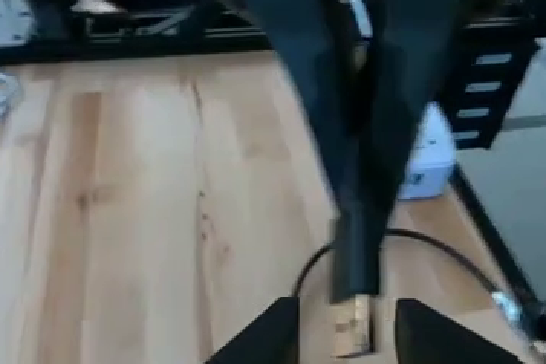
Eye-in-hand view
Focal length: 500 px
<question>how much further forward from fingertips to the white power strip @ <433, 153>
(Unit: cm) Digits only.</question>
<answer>32.7</answer>
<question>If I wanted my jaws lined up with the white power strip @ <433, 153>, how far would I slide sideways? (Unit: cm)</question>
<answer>right by 10.1</answer>
